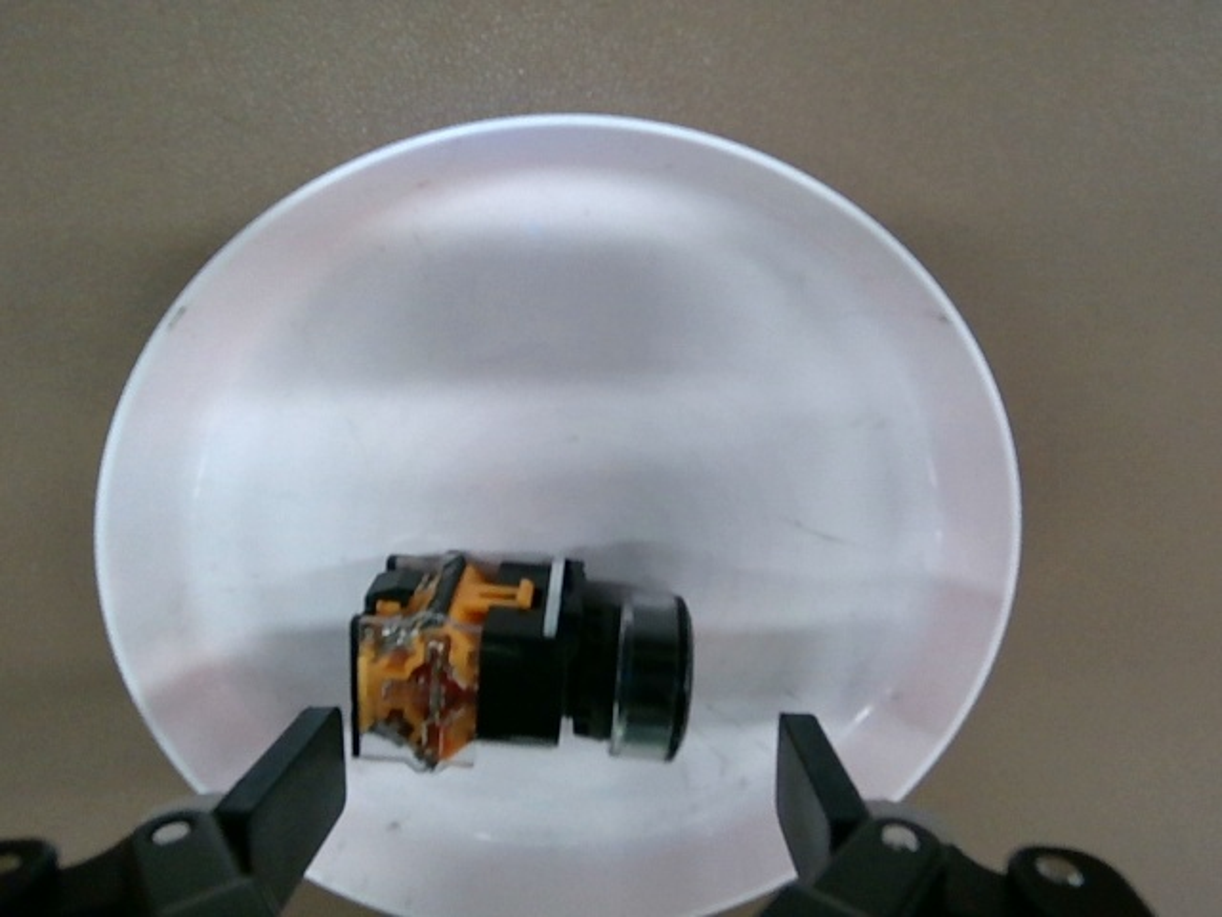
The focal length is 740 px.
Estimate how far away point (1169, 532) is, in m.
0.18
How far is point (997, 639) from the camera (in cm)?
16.0
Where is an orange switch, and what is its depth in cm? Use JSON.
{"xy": [516, 660], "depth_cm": 13.9}
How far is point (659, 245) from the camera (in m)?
0.14
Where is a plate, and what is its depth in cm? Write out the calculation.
Position in the image: (556, 344)
Edge pixels: (96, 516), (1020, 516)
Size in pixels = 1020 − 96 = 924 px
True size ≈ 18.0 cm
Distance = focal length × true size ÷ size in pixels = 740 × 18.0 ÷ 924 = 14.4 cm
